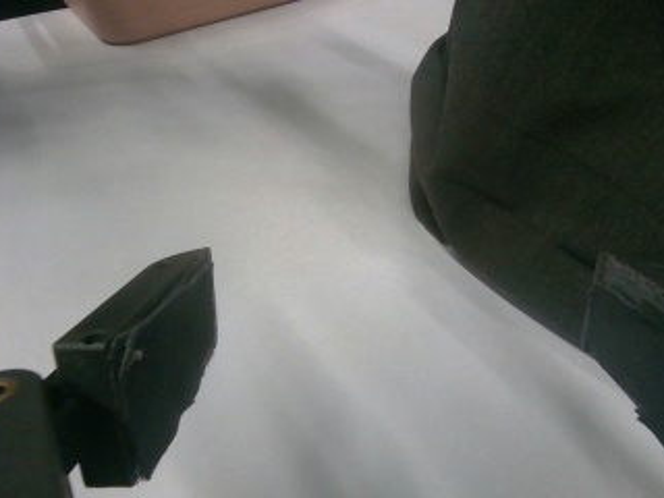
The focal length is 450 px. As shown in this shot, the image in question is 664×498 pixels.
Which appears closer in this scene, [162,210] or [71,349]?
[71,349]

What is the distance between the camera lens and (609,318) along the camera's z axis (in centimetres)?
8.0

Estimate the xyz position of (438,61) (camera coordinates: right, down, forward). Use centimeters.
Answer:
(5.3, -9.2, 21.9)

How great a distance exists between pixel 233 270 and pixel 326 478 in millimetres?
101

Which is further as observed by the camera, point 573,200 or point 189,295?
point 573,200

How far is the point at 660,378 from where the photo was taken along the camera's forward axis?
70 millimetres

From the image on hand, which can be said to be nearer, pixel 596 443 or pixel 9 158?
pixel 596 443

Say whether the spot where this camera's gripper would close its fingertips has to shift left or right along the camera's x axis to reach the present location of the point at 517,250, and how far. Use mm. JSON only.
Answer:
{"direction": "right", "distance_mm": 61}

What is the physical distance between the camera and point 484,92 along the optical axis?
0.169 m

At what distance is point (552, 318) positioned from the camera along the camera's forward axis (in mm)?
172

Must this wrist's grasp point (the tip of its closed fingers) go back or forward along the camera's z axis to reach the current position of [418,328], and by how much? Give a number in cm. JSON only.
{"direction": "forward", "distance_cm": 6.9}

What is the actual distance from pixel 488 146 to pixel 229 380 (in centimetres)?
13.5

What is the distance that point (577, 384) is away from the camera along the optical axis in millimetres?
158

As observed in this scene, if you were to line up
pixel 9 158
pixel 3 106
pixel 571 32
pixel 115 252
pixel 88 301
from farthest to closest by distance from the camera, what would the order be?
pixel 3 106
pixel 9 158
pixel 115 252
pixel 88 301
pixel 571 32

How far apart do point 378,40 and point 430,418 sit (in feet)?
1.063

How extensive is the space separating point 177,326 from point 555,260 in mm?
146

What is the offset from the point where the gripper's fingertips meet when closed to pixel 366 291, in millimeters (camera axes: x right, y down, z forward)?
(1, 12, 83)

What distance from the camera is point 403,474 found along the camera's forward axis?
14.3 centimetres

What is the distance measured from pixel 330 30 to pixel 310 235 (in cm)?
25.6

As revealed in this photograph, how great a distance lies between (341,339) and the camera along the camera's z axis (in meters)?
0.180

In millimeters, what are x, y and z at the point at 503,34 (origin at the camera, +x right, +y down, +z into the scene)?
(61, -77, 157)

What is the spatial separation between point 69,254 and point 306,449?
0.154 metres

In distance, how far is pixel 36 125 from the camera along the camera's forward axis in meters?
0.315

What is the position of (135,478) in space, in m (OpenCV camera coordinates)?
(-0.030, 0.035, 0.070)

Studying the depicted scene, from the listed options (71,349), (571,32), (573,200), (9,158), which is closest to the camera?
(71,349)

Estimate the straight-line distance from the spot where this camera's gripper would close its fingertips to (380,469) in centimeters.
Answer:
7.3

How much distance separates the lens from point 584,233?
0.538 feet
